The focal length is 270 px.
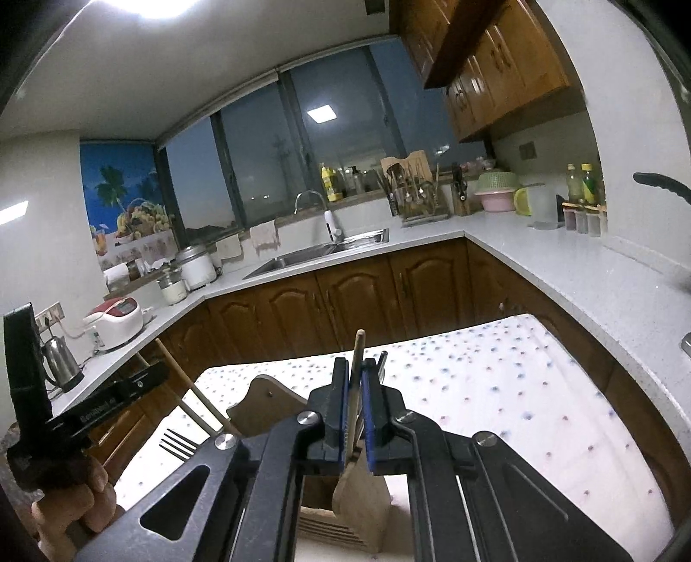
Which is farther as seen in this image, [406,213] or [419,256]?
[406,213]

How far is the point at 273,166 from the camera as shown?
5.822 ft

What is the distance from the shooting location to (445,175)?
1382mm

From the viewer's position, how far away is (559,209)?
0.723 metres

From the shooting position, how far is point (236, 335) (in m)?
1.458

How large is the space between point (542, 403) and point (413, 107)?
6.273 feet

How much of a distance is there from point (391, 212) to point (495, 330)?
1.298 metres

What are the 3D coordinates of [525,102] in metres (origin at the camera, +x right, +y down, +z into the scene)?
(0.592, -0.660, 0.570)

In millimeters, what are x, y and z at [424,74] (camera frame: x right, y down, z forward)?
(447, -1356, 1153)

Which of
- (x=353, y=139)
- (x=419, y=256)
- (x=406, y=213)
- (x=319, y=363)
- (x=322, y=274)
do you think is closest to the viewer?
(x=319, y=363)

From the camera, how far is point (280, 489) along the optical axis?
46 millimetres

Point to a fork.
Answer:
(177, 443)

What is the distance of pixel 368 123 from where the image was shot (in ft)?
5.182

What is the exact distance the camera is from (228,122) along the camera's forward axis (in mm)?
1681

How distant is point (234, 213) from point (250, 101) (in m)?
0.967

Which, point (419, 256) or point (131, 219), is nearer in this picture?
point (419, 256)

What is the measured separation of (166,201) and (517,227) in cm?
260.0

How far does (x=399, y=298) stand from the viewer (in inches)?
48.94
